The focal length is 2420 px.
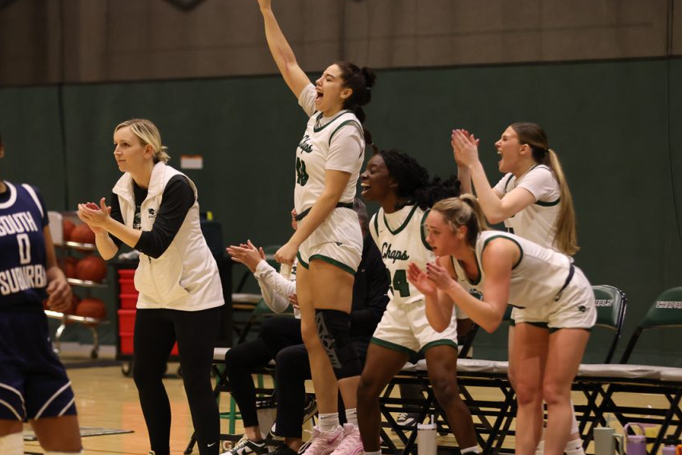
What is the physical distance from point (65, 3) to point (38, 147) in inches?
63.6

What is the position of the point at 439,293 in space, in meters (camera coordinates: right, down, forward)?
(0.41, 0.27, 10.09)

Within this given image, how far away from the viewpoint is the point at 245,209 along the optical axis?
2467 cm

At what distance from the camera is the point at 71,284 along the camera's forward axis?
2446 centimetres

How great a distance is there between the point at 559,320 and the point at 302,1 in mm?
14119

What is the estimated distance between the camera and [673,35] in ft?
68.0

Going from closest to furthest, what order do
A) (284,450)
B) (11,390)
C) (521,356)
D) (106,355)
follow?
(11,390) → (521,356) → (284,450) → (106,355)

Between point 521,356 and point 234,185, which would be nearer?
point 521,356

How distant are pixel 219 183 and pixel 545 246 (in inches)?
544

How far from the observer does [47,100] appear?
26573 millimetres

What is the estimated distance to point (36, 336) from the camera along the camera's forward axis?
7868 millimetres

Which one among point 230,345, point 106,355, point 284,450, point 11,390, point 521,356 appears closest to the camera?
point 11,390

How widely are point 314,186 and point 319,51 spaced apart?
479 inches

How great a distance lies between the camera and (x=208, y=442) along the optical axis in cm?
1077

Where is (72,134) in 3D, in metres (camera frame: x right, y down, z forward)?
(-2.92, -1.02, 26.37)

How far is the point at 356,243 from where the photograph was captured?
38.7 ft

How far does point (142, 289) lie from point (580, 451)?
2.12 meters

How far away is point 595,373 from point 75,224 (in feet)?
43.3

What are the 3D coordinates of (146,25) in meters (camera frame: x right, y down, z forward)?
(-2.06, -2.13, 25.64)

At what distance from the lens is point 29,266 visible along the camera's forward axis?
7.86m

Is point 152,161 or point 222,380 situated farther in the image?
point 222,380

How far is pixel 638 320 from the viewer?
69.8 feet

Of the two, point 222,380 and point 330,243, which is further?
point 222,380
